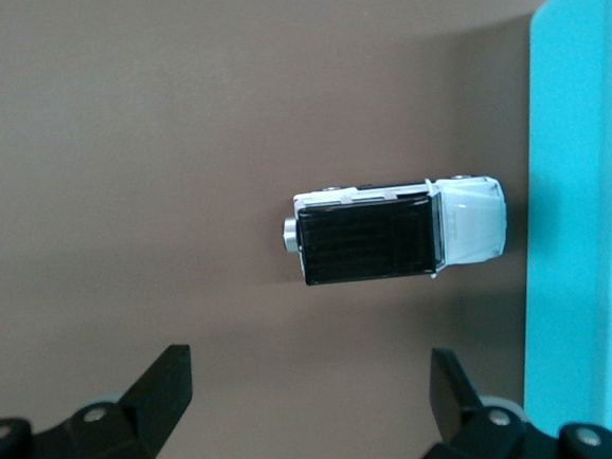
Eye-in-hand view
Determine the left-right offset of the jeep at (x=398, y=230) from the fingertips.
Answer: I'd say 0.042 m to the right.
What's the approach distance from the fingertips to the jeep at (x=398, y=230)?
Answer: Approx. 0.061 m.
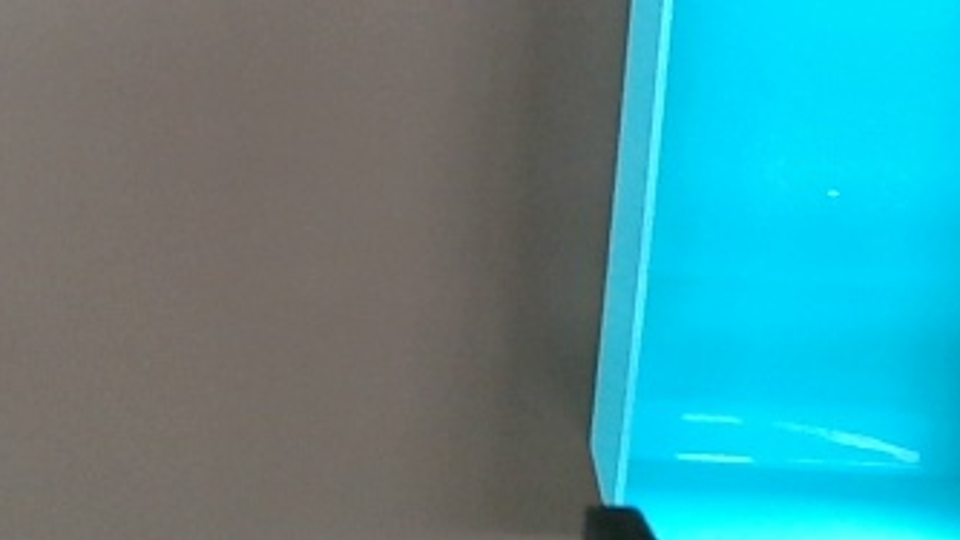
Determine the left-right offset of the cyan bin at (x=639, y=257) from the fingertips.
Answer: I'd say 0.144 m to the right.
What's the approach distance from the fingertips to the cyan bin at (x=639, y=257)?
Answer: Approx. 0.315 m.
